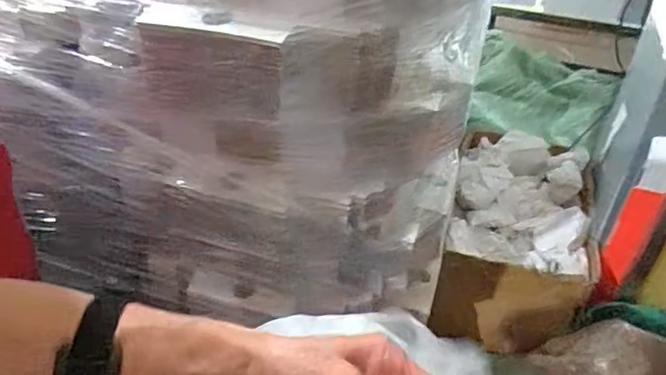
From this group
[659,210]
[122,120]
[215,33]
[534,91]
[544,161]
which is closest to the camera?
[215,33]

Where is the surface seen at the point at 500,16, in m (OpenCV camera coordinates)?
(0.699, -0.717, 2.262)

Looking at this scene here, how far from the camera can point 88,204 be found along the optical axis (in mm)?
805

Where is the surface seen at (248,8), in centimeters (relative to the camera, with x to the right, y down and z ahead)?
(-9.6, -20.2, 60.9)

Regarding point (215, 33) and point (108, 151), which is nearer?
point (215, 33)

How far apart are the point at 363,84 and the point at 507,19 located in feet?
6.013

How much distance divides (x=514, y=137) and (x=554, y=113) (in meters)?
0.281

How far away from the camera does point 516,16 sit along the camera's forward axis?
2253 millimetres

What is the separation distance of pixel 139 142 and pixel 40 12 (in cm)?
19.7

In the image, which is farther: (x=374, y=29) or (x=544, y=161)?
(x=544, y=161)

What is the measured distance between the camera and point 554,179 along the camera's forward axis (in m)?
1.428

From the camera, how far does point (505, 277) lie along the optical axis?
3.714 feet

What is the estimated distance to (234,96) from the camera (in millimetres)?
615

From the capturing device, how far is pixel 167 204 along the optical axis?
2.512ft

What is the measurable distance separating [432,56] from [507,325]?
728 millimetres

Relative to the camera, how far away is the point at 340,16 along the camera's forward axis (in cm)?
59.8

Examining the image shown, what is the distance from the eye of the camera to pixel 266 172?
698 millimetres

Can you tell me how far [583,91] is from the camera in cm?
170.0

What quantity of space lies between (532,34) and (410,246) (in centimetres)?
165.4

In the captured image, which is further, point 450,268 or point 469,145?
point 469,145

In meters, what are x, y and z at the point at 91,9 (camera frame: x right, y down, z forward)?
(-0.286, -0.211, 0.640)

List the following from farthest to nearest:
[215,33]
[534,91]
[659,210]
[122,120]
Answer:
1. [534,91]
2. [659,210]
3. [122,120]
4. [215,33]

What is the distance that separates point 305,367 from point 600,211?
1104 mm
